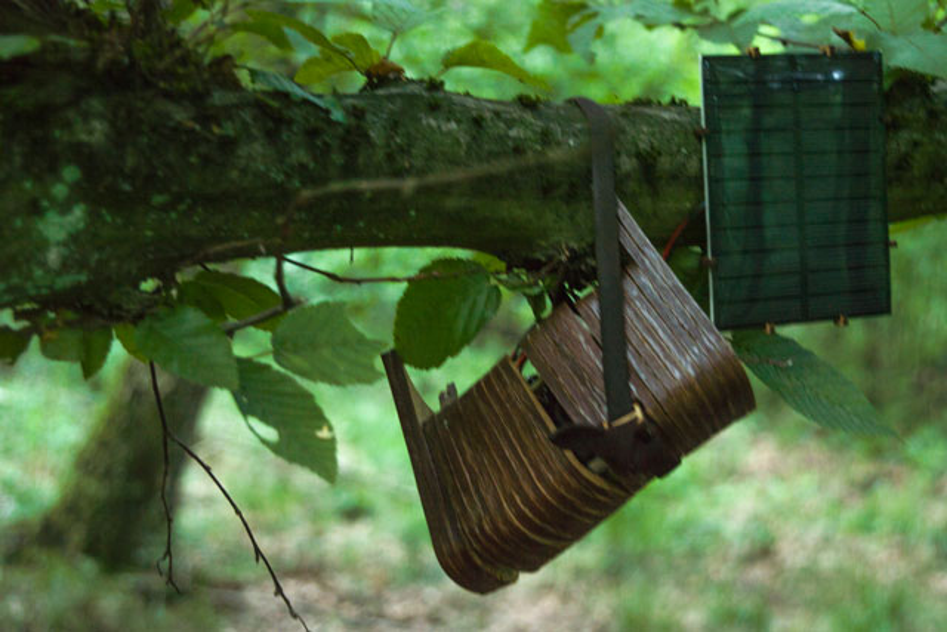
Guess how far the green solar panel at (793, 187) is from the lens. 84.9cm
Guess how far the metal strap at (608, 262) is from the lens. 79.2cm
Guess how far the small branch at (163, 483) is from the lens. 80.7cm
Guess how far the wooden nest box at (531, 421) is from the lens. 80.1cm
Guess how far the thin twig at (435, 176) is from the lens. 79.6cm
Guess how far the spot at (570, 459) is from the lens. 77.9cm
